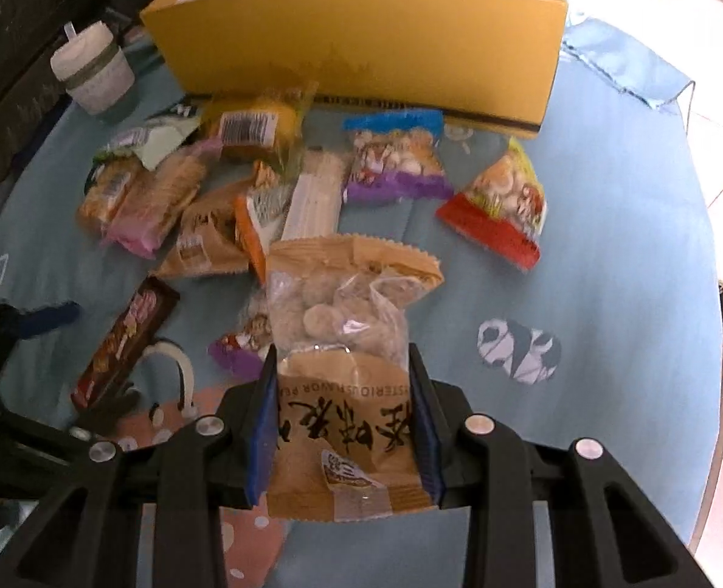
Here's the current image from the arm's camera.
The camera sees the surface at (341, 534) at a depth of 16.4 centimetres.
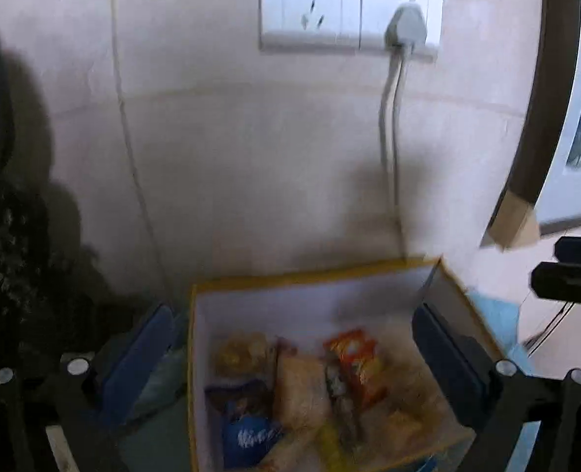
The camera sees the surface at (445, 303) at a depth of 35.7 centimetres.
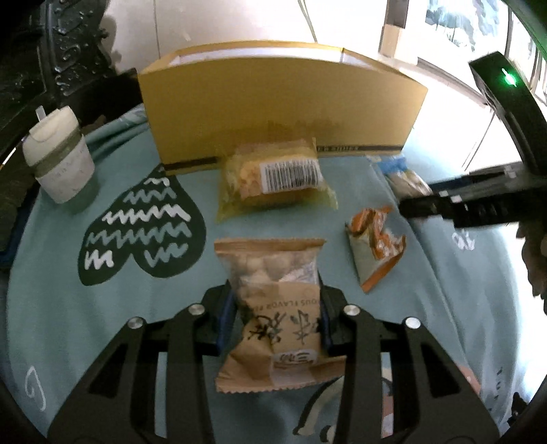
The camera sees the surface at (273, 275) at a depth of 9.7 centimetres.
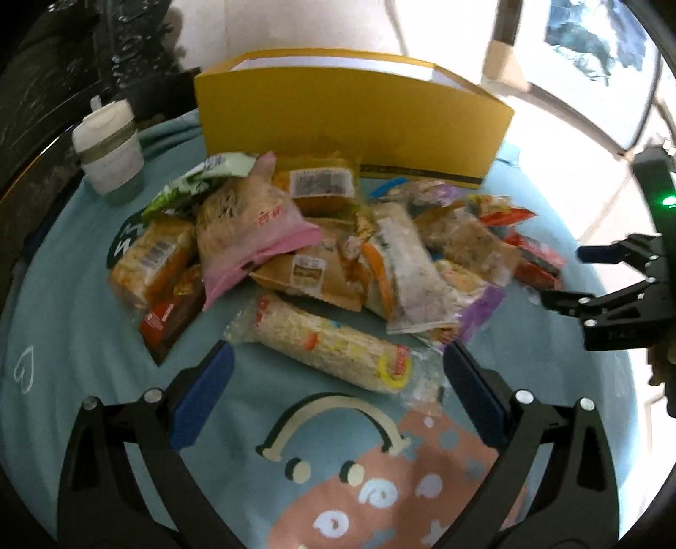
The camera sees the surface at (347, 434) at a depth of 12.2 centimetres.
